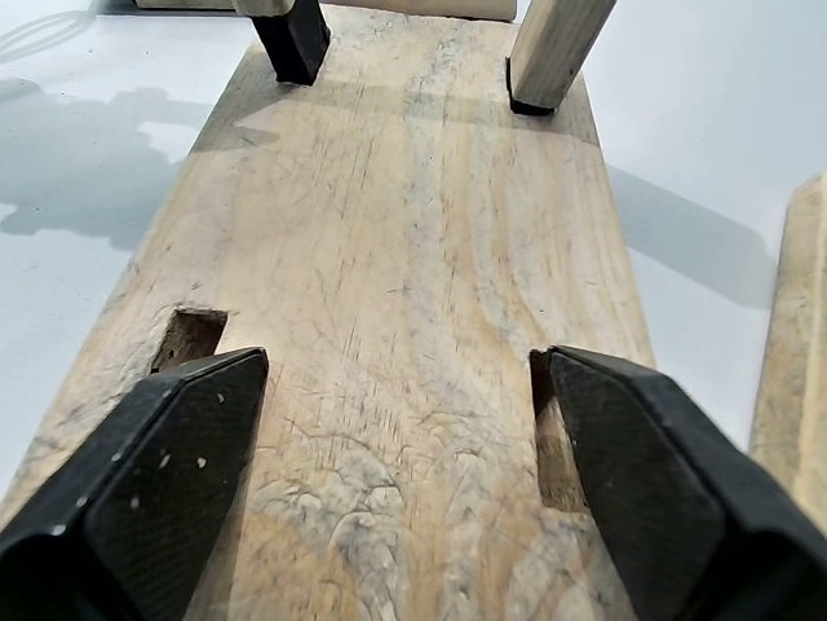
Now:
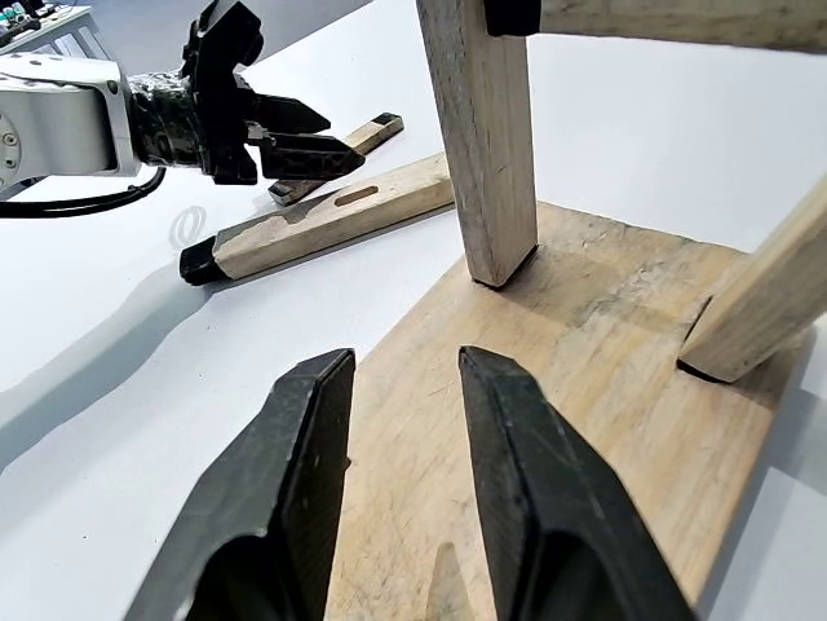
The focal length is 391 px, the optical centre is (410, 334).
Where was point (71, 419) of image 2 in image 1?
out of view
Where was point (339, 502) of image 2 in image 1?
on the gripper
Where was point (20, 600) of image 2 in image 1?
out of view
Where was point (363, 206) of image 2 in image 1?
out of view
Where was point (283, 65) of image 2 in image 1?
out of view
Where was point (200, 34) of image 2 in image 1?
out of view
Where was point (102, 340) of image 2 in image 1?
out of view
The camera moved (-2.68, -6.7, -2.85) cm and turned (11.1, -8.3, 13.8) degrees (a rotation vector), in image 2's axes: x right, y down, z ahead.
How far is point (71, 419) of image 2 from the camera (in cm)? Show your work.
Match in image 1: out of view, so can't triangulate
Depth ≈ 23.7 cm
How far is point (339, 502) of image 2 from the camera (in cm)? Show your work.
Match in image 1: it moves with the camera, so can't triangulate
Depth ≈ 8.0 cm
